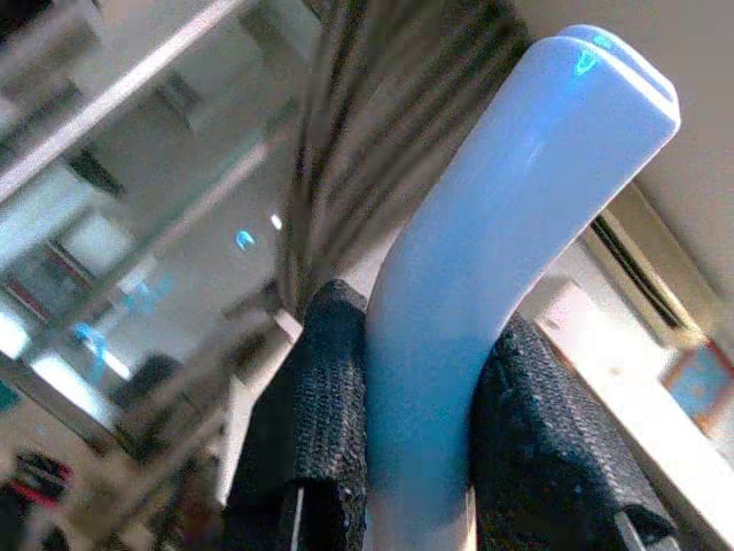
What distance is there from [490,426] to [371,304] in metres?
0.027

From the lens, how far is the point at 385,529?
0.260ft

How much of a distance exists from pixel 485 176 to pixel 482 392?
0.031 meters

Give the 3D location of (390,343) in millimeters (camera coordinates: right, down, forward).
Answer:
(4, 12, 72)

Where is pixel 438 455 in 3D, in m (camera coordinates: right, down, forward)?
(0.011, 0.029, 0.073)

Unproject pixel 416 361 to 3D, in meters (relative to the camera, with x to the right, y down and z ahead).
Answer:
(0.007, 0.014, 0.071)

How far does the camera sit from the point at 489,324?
0.069 m

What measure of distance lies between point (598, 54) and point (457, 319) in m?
0.040

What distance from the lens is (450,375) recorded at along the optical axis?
0.231ft

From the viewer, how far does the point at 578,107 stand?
0.207ft

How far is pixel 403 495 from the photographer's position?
0.076 meters

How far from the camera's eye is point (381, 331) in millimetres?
73

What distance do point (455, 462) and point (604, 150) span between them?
5.2cm

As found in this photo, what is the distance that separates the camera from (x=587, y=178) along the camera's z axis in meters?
0.066

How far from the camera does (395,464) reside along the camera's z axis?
7.4 centimetres

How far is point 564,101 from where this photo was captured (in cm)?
6.3
